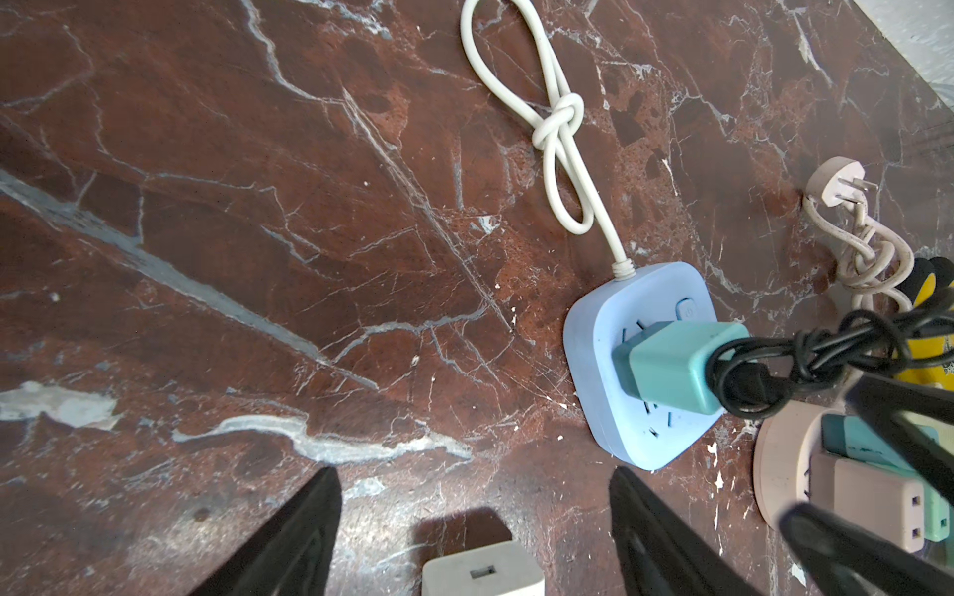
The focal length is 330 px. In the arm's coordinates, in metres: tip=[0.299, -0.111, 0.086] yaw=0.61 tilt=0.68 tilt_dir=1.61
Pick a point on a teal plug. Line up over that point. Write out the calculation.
Teal plug: at (661, 358)
Going straight down, the gripper lands at: (412, 420)
Error right in the picture ≈ 0.097 m
Error up in the picture ≈ 0.029 m
Picture right, in the arm's axes = (cos(yaw), sin(yaw)) = (cos(0.61), sin(0.61)) = (0.820, 0.573)
Picture up, in the arm's axes = (-sin(yaw), cos(yaw)) = (-0.573, 0.820)
Move = error right × picture right + error up × picture up = 0.097 × (0.820, 0.573) + 0.029 × (-0.573, 0.820) = (0.063, 0.079) m
Target = tip + move = (0.299, -0.111) + (0.063, 0.079) = (0.362, -0.032) m
Length of the move = √(0.063² + 0.079²) = 0.101 m
Lined up to begin with (within 0.02 m)? 0.101 ≥ 0.02, so no
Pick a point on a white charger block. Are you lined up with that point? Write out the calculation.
White charger block: at (498, 569)
Going straight down, the gripper lands at: (412, 420)
Error right in the picture ≈ 0.038 m
Error up in the picture ≈ -0.066 m
Picture right, in the arm's axes = (cos(yaw), sin(yaw)) = (cos(0.61), sin(0.61)) = (0.820, 0.573)
Picture up, in the arm's axes = (-sin(yaw), cos(yaw)) = (-0.573, 0.820)
Move = error right × picture right + error up × picture up = 0.038 × (0.820, 0.573) + (-0.066) × (-0.573, 0.820) = (0.069, -0.032) m
Target = tip + move = (0.299, -0.111) + (0.069, -0.032) = (0.368, -0.143) m
Length of the move = √(0.069² + (-0.032)²) = 0.076 m
Lined up (within 0.02 m)? 0.076 ≥ 0.02, so no
